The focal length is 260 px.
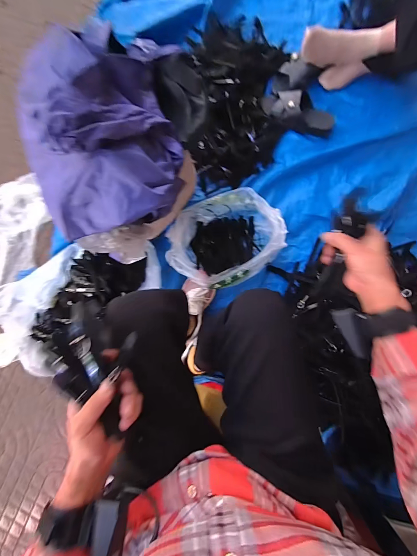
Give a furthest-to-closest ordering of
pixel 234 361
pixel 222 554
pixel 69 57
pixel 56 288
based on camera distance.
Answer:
pixel 56 288, pixel 69 57, pixel 234 361, pixel 222 554

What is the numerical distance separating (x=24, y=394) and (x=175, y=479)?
76.8 cm

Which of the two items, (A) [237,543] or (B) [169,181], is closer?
(A) [237,543]

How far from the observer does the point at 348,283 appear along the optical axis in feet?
1.250

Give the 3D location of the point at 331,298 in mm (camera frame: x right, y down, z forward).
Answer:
(335, 56, 693)

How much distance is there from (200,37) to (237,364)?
100.0 cm

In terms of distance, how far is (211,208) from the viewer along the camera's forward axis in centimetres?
73.0

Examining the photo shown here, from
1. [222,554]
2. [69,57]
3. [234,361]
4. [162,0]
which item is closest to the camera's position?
[222,554]

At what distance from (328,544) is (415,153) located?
93.8 cm

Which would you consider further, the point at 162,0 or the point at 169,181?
the point at 162,0

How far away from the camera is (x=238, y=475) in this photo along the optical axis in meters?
0.346

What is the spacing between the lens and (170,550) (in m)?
0.220

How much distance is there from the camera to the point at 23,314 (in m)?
0.775

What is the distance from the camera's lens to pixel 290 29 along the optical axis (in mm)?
842

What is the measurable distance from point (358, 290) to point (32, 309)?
86.8 centimetres

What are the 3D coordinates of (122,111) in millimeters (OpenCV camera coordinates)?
(-152, -295, 453)

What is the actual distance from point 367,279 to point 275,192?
507mm

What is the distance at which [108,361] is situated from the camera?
0.308 m

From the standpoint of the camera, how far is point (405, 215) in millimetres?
753

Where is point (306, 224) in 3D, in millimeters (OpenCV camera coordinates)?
(296, -162, 770)

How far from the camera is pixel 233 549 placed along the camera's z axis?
21.3cm

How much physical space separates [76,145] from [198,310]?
17.77 inches
